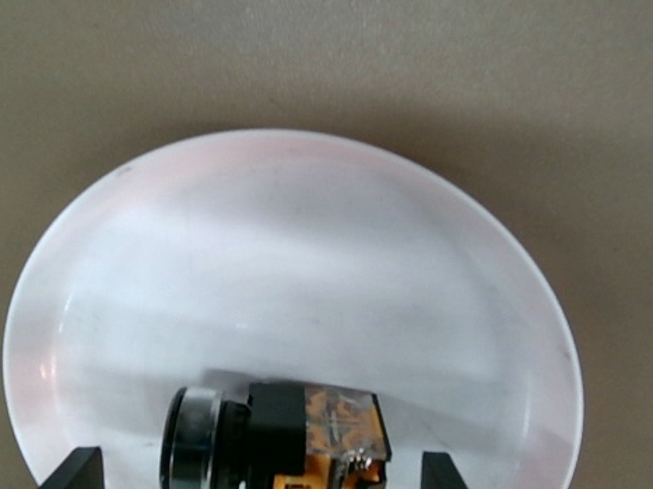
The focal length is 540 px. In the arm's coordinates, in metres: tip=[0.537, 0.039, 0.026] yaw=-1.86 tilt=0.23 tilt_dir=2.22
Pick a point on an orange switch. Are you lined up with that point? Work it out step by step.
Orange switch: pixel (271, 451)
Spot straight below the gripper: (267, 464)
Offset right in the image ≈ 0.003 m
Offset up in the image ≈ 0.009 m
Image right, in the arm's axes = (cos(yaw), sin(yaw)) = (cos(-1.86), sin(-1.86)) = (-0.285, -0.958)
Image up, in the arm's axes = (-sin(yaw), cos(yaw)) = (0.958, -0.285)
Move = offset right * image right + offset up * image up = 0.003 * (-0.285, -0.958) + 0.009 * (0.958, -0.285) = (0.008, -0.005) m
Goal = tip + move = (0.537, 0.039) + (0.008, -0.005) = (0.545, 0.034) m
Length of the move = sqrt(0.008^2 + (-0.005)^2) = 0.009 m
Lined up (within 0.02 m)? 0.009 < 0.02, so yes
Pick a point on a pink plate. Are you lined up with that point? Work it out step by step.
Pink plate: pixel (299, 266)
Spot straight below the gripper: (267, 464)
Offset right in the image ≈ 0.008 m
Offset up in the image ≈ 0.055 m
Image right, in the arm's axes = (cos(yaw), sin(yaw)) = (cos(-1.86), sin(-1.86)) = (-0.285, -0.958)
Image up, in the arm's axes = (-sin(yaw), cos(yaw)) = (0.958, -0.285)
Move = offset right * image right + offset up * image up = 0.008 * (-0.285, -0.958) + 0.055 * (0.958, -0.285) = (0.050, -0.023) m
Goal = tip + move = (0.537, 0.039) + (0.050, -0.023) = (0.587, 0.016) m
Length of the move = sqrt(0.050^2 + (-0.023)^2) = 0.055 m
Lined up (within 0.02 m)? 0.055 >= 0.02, so no
